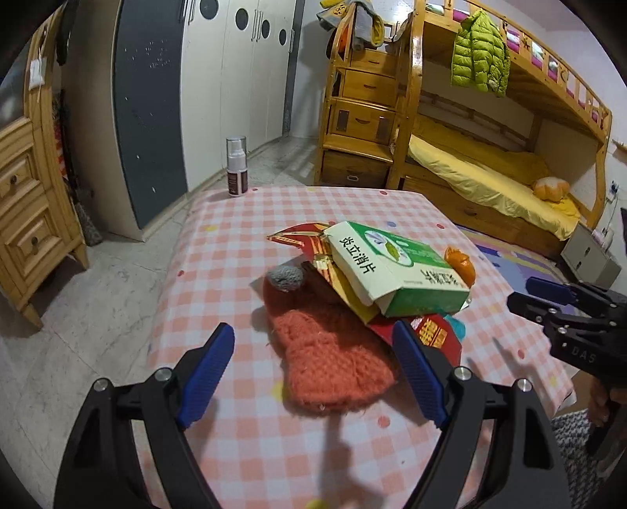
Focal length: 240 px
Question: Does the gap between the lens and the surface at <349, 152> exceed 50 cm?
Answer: Yep

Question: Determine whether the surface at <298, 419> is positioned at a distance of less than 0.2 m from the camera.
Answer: Yep

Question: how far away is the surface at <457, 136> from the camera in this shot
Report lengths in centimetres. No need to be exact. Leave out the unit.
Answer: 186

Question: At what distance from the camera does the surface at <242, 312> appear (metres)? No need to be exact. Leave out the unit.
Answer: 0.20

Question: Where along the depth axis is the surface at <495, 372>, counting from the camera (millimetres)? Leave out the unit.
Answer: 168

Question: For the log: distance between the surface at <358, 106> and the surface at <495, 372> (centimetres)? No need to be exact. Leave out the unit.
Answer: 163

